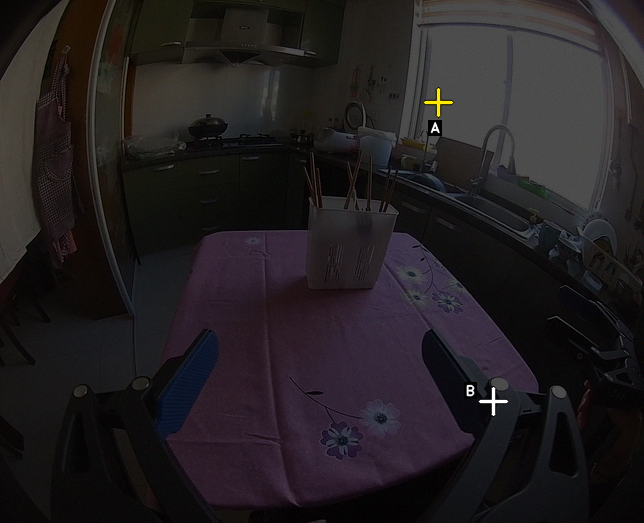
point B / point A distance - 75.6 inches
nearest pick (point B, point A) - Point B
